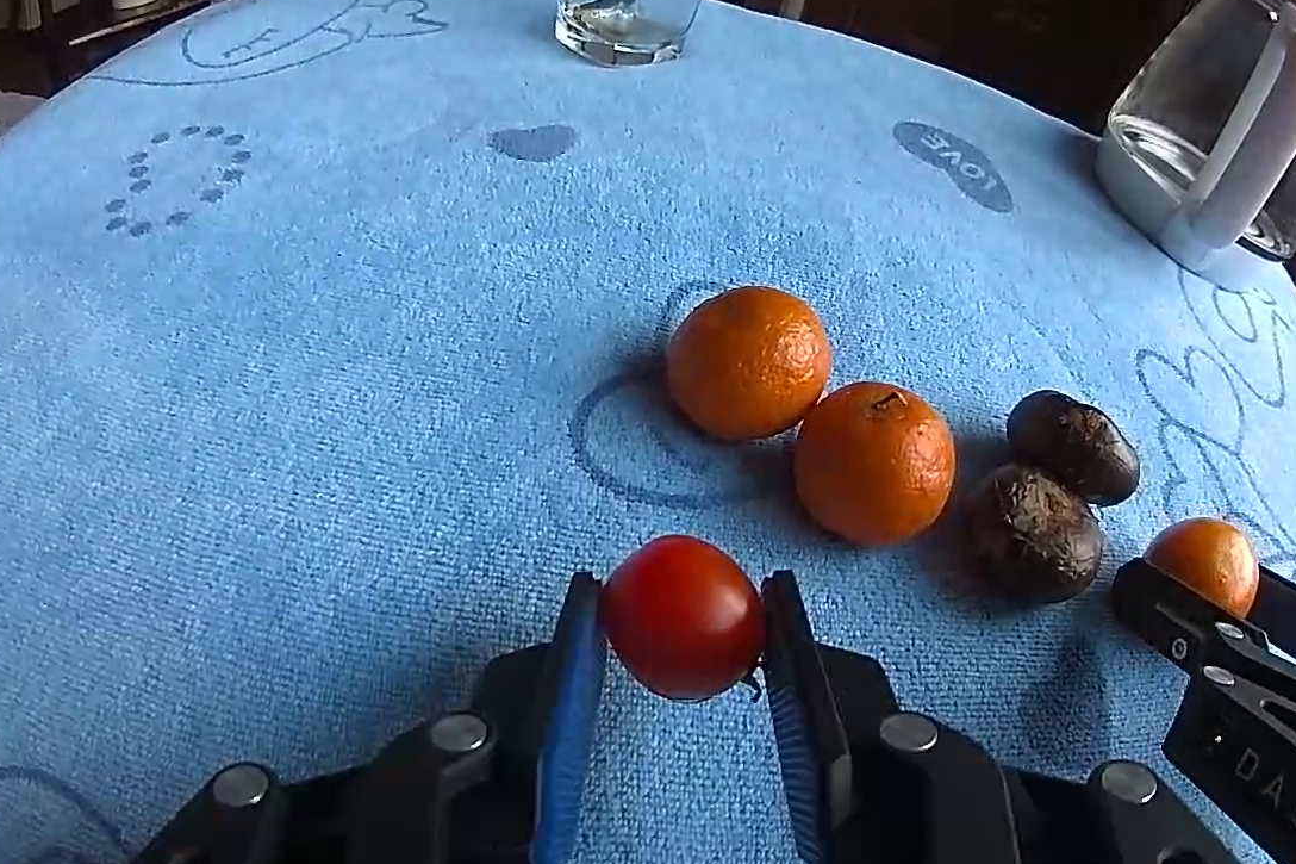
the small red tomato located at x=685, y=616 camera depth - 11cm
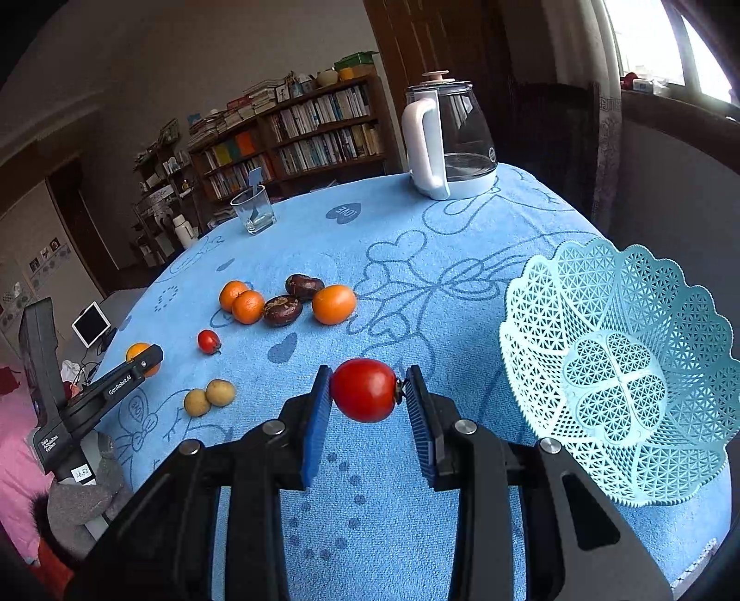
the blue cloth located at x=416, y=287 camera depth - 28cm
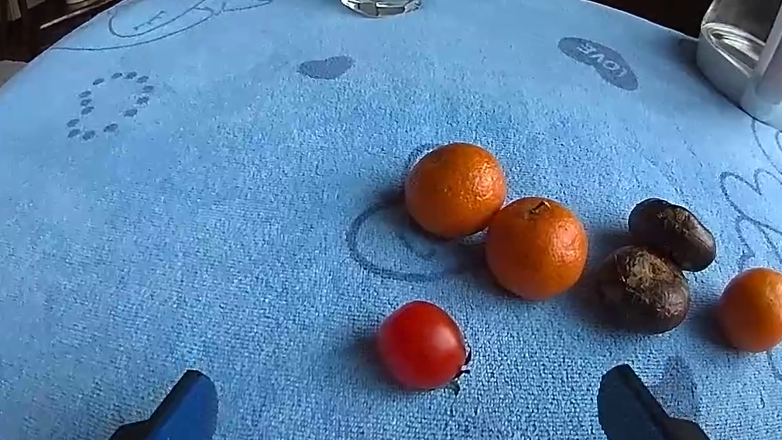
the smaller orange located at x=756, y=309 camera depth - 15cm
